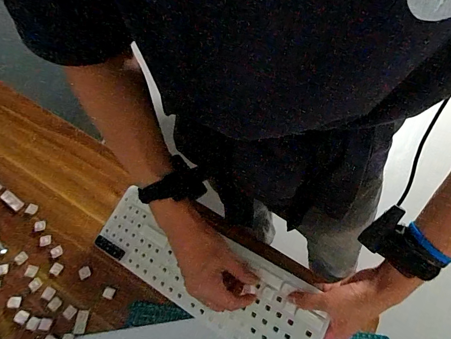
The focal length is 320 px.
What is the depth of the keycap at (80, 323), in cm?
54.5
